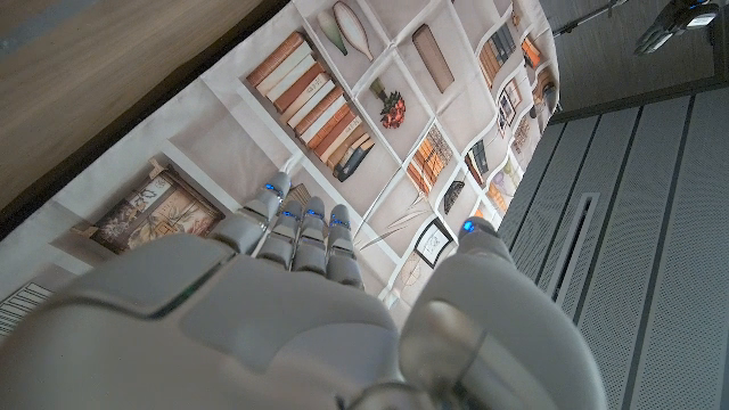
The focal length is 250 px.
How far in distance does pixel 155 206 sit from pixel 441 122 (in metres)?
0.662

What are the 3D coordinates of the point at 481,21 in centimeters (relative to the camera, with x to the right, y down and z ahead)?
(35.9, -51.8, 74.5)

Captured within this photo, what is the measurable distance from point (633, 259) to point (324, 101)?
4.681ft

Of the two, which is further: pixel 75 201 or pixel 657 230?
pixel 657 230

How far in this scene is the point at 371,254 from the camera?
589 mm

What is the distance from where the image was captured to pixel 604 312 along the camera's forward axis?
1033 mm

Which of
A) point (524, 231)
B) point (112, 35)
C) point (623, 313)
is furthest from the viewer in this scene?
point (524, 231)

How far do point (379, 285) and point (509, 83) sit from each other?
754 mm

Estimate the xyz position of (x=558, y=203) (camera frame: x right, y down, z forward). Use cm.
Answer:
(113.1, -4.1, 143.4)

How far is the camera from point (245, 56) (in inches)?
16.78

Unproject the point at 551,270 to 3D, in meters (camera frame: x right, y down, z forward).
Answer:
(0.948, 0.270, 1.244)

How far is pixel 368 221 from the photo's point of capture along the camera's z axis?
0.582 metres

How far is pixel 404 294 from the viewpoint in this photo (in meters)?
0.647

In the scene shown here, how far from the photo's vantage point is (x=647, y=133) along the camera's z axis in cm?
140.6

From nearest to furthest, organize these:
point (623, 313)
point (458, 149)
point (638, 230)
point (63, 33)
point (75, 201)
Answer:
point (63, 33), point (75, 201), point (458, 149), point (623, 313), point (638, 230)

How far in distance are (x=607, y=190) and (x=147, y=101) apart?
1.874 meters

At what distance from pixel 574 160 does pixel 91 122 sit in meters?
2.066

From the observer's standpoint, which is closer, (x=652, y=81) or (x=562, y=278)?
(x=562, y=278)

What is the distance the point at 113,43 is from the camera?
0.816ft

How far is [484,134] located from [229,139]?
0.721 m

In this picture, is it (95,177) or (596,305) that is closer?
(95,177)

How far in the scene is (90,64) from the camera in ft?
0.802

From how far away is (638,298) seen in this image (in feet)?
3.281
